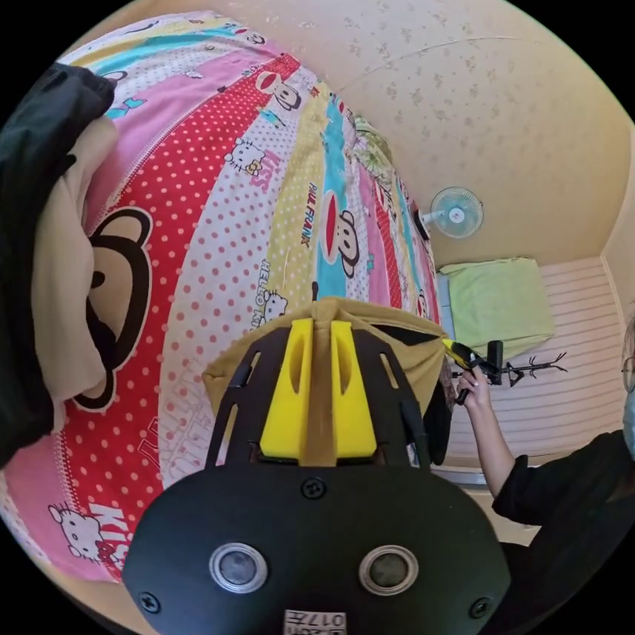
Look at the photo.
the surface at (166, 334)/the striped cartoon-print bedspread at (209, 207) farther from lens ... striped cartoon-print bedspread at (209, 207)
range to the wall-mounted fan at (456, 213) (centimeters) ... 115
camera-to-surface at (244, 172) distance (centimeters) ... 31
the surface at (145, 381) z distance from camera (centimeters) ... 17
distance between the wall-mounted fan at (456, 213) and the striped cartoon-print bedspread at (209, 207) (centimeters) ... 154
front-most of the surface at (424, 281), the surface at (487, 276) ... surface at (424, 281)
